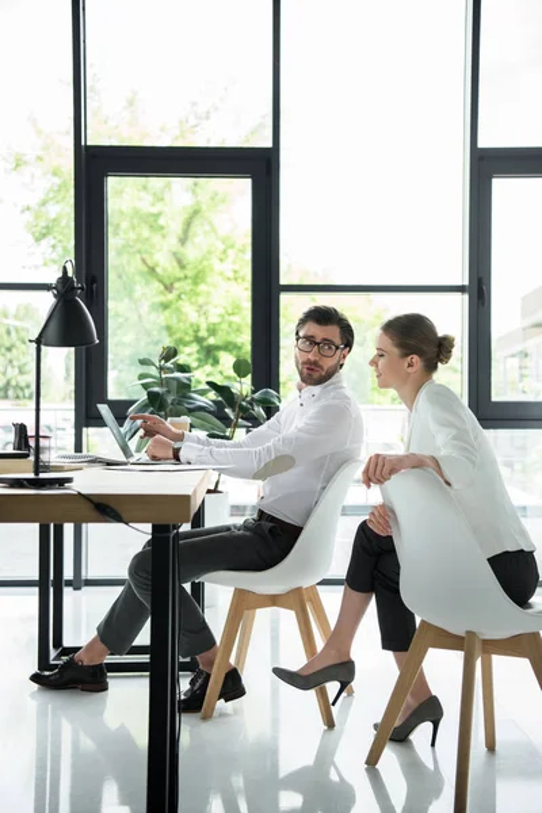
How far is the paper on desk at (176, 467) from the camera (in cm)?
267.6
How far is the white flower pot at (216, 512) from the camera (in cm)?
433.2
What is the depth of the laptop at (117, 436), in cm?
289.3
